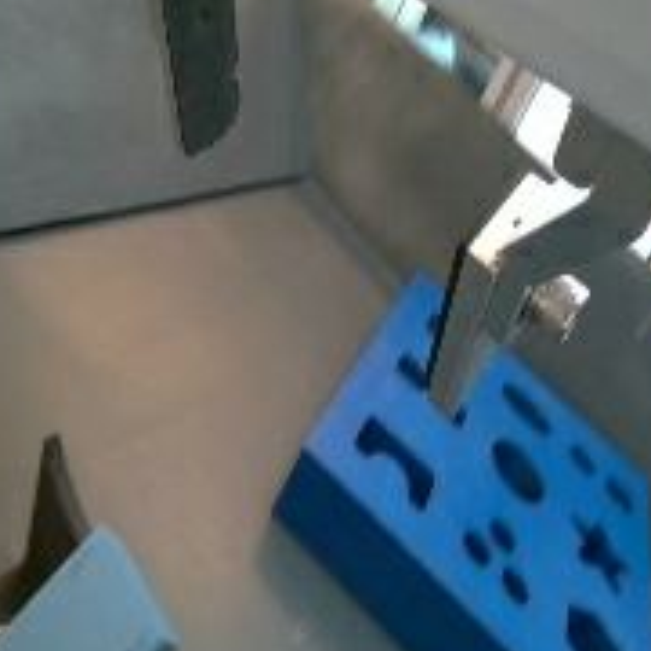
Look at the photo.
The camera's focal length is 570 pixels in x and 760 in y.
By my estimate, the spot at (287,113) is 61 centimeters from the camera.
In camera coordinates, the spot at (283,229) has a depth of 55 centimeters.
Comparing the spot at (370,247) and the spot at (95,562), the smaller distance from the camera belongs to the spot at (95,562).
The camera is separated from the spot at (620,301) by 51 centimeters.
